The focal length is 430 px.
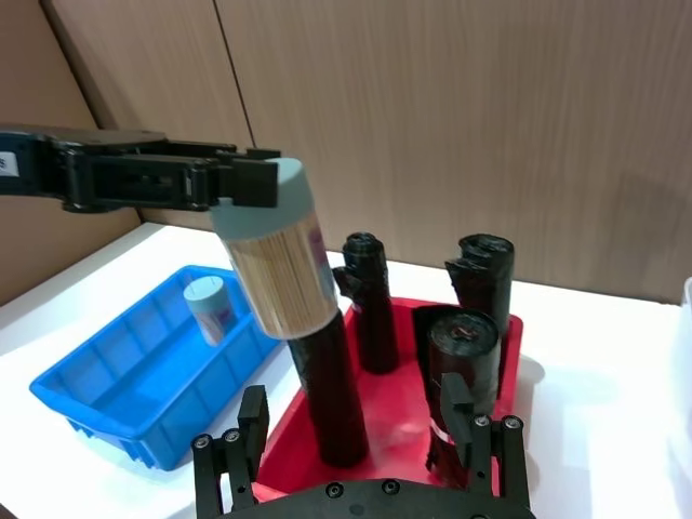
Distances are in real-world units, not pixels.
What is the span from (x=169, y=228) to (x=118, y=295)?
9.30 inches

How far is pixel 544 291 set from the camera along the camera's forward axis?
553mm

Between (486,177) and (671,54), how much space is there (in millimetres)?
204

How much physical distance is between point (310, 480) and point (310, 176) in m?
0.431

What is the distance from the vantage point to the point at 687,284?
0.351m

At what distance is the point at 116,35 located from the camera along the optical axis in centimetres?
69.4

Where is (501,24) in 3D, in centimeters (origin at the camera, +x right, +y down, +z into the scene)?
(15.9, -23.9, 42.7)

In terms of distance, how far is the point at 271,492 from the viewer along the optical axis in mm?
302

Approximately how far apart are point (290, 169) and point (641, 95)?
0.387 m

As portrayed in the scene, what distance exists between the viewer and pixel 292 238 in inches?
7.85

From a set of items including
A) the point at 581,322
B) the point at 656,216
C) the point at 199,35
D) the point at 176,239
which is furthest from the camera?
the point at 176,239

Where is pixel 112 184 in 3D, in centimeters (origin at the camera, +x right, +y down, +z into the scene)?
(-8.5, -2.8, 15.6)

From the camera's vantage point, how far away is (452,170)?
538 mm

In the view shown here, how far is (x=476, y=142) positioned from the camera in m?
0.504

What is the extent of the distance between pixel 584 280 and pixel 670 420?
195 millimetres

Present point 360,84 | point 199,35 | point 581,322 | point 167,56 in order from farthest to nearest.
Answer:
point 167,56, point 199,35, point 360,84, point 581,322

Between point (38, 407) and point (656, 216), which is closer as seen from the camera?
point (656, 216)

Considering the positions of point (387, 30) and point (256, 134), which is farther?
point (256, 134)

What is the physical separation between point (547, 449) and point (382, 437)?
147mm

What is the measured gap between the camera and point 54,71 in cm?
75.8

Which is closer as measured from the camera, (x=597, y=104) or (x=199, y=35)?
(x=597, y=104)

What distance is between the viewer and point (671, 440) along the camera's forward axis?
35.9 centimetres

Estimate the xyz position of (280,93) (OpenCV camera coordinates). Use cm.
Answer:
(-9.0, -23.7, 60.4)
